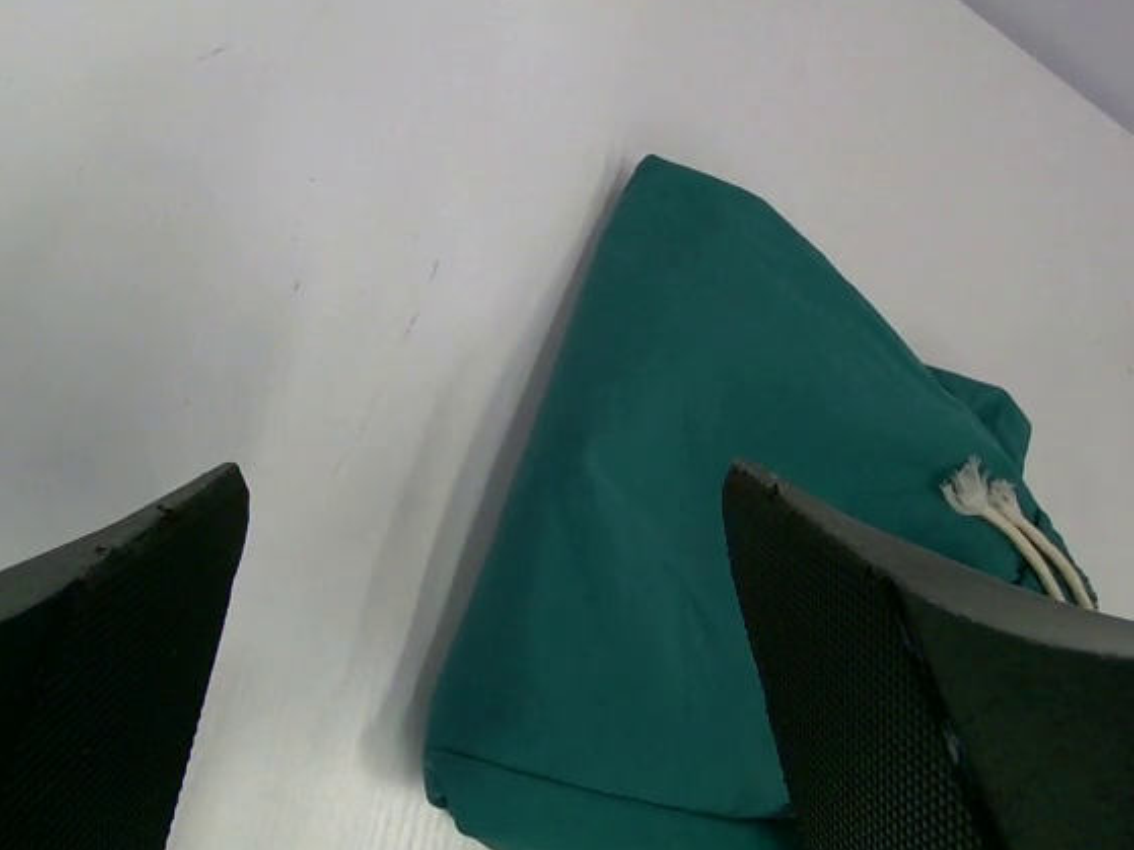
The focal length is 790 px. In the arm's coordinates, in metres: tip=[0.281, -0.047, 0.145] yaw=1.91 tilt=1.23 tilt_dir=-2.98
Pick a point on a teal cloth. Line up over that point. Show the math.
Teal cloth: pixel (599, 735)
Going straight down, the gripper lands at: (310, 544)
Error right in the picture ≈ 0.088 m
Error up in the picture ≈ -0.061 m
Picture right, in the arm's axes = (cos(yaw), sin(yaw)) = (cos(1.91), sin(1.91)) = (-0.333, 0.943)
Picture up, in the arm's axes = (-sin(yaw), cos(yaw)) = (-0.943, -0.333)
Move = error right * picture right + error up * picture up = 0.088 * (-0.333, 0.943) + (-0.061) * (-0.943, -0.333) = (0.028, 0.103) m
Goal = tip + move = (0.281, -0.047) + (0.028, 0.103) = (0.309, 0.056) m
Length of the move = sqrt(0.028^2 + 0.103^2) = 0.107 m
Lined up before moving (within 0.02 m)? 0.107 >= 0.02, so no
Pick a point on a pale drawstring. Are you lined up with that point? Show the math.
Pale drawstring: pixel (968, 491)
Going straight down, the gripper lands at: (310, 544)
Error right in the picture ≈ 0.254 m
Error up in the picture ≈ 0.024 m
Picture right, in the arm's axes = (cos(yaw), sin(yaw)) = (cos(1.91), sin(1.91)) = (-0.333, 0.943)
Picture up, in the arm's axes = (-sin(yaw), cos(yaw)) = (-0.943, -0.333)
Move = error right * picture right + error up * picture up = 0.254 * (-0.333, 0.943) + 0.024 * (-0.943, -0.333) = (-0.107, 0.232) m
Goal = tip + move = (0.281, -0.047) + (-0.107, 0.232) = (0.174, 0.185) m
Length of the move = sqrt((-0.107)^2 + 0.232^2) = 0.255 m
Lined up (within 0.02 m)? 0.255 >= 0.02, so no
